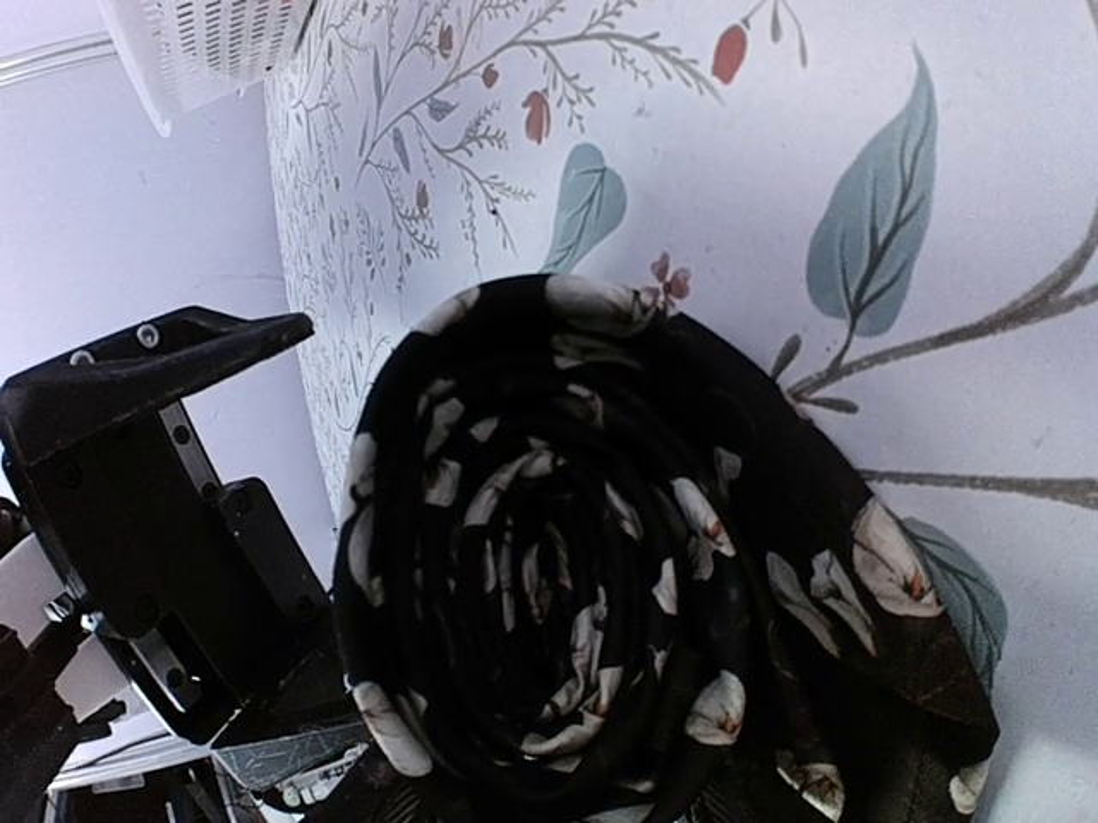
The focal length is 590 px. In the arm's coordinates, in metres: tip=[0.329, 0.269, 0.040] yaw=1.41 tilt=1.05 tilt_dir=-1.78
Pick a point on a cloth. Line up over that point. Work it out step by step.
Cloth: at (630, 600)
Where the gripper would land: (689, 641)
Gap right in the image ≈ 0.007 m (measured in the arm's xy plane; from this camera angle, the point appears left of the landing spot)
Gap up in the image ≈ 0.026 m
Image right, in the arm's axes = (cos(yaw), sin(yaw)) = (cos(1.41), sin(1.41)) = (0.160, 0.987)
Image up, in the arm's axes = (-sin(yaw), cos(yaw)) = (-0.987, 0.160)
Move = gap right · image right + gap up · image up = 0.007 · (0.160, 0.987) + 0.026 · (-0.987, 0.160) = (-0.025, 0.011) m
Goal = tip + move = (0.329, 0.269) + (-0.025, 0.011) = (0.304, 0.280) m
Distance to move = √((-0.025)² + 0.011²) = 0.027 m
Lined up before moving (within 0.02 m)? 0.027 ≥ 0.02, so no
